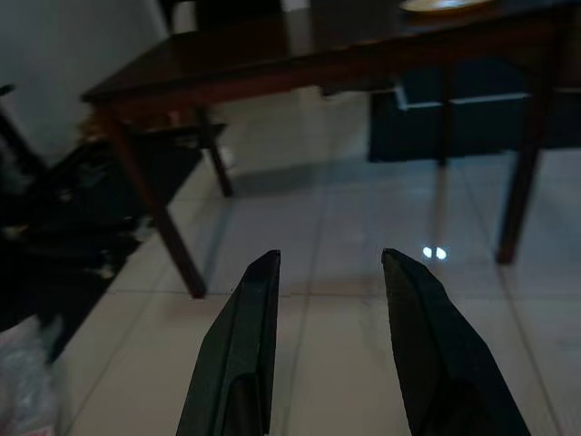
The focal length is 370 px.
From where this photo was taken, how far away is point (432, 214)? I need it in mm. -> 1186 mm
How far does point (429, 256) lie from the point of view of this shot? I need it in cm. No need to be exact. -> 105 cm
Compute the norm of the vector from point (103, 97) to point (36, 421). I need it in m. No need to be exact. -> 0.74 m
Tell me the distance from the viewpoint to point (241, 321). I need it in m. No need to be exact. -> 0.08 m
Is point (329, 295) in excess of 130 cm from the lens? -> no
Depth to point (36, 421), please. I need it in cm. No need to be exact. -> 84 cm
